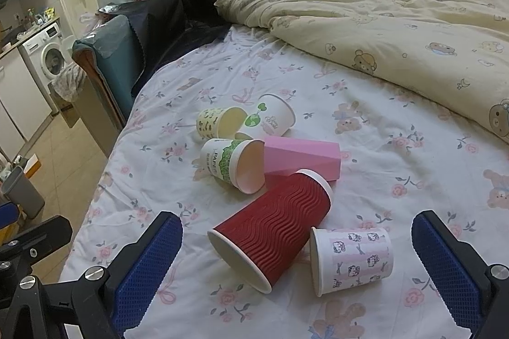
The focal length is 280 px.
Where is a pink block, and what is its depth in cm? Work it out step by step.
Pixel: (286, 154)
Opposite edges: (264, 162), (340, 162)
Span in pixels = 340 - 264 = 76 px
True span ≈ 9.4 cm
Depth = focal length * true span / span in pixels = 280 * 9.4 / 76 = 34.6 cm
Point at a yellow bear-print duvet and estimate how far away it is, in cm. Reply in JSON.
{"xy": [501, 48], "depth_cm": 43.3}
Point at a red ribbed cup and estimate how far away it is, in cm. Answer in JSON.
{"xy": [268, 230], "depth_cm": 24.8}
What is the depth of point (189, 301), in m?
0.255
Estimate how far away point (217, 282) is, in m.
0.276
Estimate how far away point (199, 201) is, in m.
0.370
